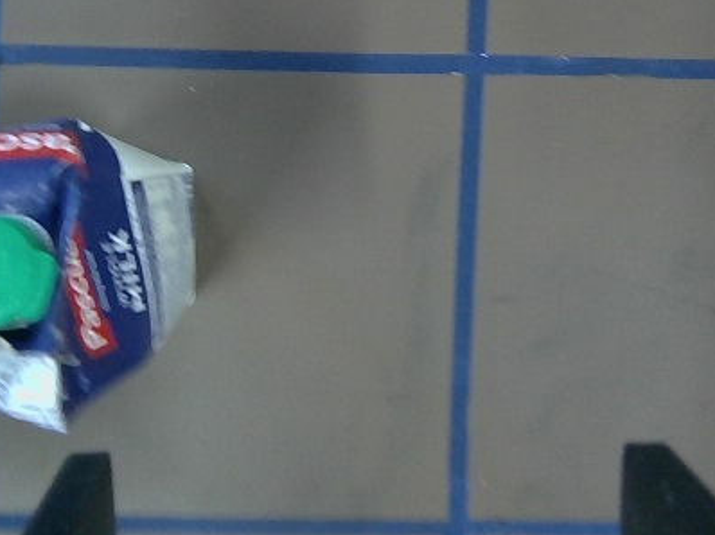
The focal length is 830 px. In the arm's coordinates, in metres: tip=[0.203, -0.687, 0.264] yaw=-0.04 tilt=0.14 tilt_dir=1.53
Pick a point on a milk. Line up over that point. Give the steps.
Milk: at (45, 280)
Going straight down, the gripper lands at: (327, 301)
Gap right in the picture ≈ -0.080 m
Gap up in the picture ≈ 0.031 m
Picture right, in the arm's axes = (cos(yaw), sin(yaw)) = (cos(-0.04), sin(-0.04)) = (0.999, -0.040)
Picture up, in the arm's axes = (-sin(yaw), cos(yaw)) = (0.040, 0.999)
Move = gap right × picture right + gap up × picture up = -0.080 × (0.999, -0.040) + 0.031 × (0.040, 0.999) = (-0.079, 0.034) m
Goal = tip + move = (0.203, -0.687) + (-0.079, 0.034) = (0.124, -0.653) m
Distance to move = √((-0.079)² + 0.034²) = 0.086 m
Lined up to begin with (within 0.02 m)? 0.086 ≥ 0.02, so no
